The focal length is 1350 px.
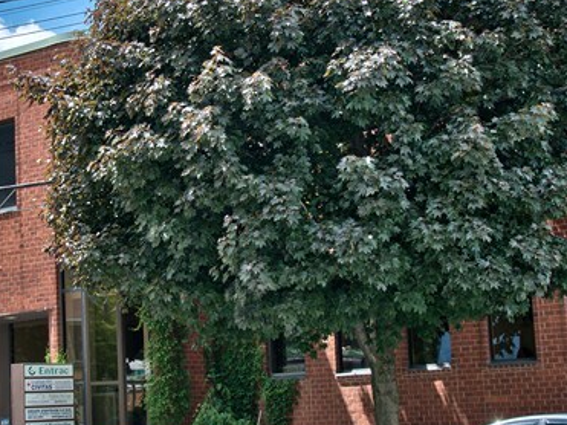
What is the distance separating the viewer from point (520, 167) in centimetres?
1680

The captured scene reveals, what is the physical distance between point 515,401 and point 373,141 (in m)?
5.49

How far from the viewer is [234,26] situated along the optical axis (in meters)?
17.2

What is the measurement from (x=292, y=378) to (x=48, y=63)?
7.79m

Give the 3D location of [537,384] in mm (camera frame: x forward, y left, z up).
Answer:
(20765, -3833, -2602)

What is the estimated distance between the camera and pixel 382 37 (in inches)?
656

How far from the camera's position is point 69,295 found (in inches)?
995

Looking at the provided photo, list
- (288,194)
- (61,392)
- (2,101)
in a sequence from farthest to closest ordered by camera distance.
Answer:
(2,101) → (61,392) → (288,194)

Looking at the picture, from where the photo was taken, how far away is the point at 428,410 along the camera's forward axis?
21653 millimetres

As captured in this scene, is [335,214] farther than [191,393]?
No

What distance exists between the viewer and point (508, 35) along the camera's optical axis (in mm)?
16989

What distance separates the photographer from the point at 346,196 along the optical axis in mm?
16511

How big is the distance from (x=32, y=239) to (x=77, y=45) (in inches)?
276

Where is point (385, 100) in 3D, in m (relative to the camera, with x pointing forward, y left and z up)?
(16.25, -1.22, 1.35)

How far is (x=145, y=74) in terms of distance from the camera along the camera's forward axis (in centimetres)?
1766

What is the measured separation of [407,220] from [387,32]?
7.67ft

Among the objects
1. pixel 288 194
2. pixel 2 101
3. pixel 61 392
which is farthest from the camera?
pixel 2 101

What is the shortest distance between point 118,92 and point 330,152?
9.96 ft

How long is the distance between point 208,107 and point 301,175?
1401mm

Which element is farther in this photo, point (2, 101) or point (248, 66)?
point (2, 101)

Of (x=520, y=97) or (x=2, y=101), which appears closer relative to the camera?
(x=520, y=97)

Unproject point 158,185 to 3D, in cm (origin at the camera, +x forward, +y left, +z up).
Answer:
(1714, 160, 34)

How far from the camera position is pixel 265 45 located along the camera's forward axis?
1740 centimetres
